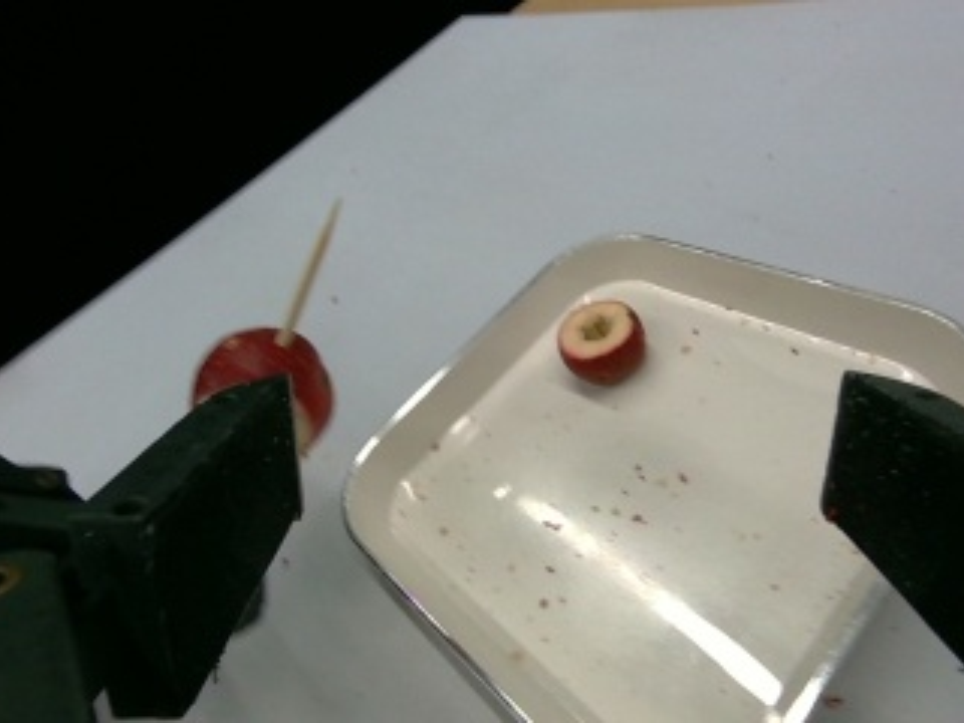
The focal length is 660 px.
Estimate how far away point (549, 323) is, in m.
0.26
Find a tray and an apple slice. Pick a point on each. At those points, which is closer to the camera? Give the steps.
Tray: at (585, 519), depth ≈ 19.4 cm
Apple slice: at (604, 329), depth ≈ 22.6 cm
Compare the depths: 19.4 < 22.6
Closer: tray
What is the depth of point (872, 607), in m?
0.14
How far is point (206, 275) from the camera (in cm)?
42.2
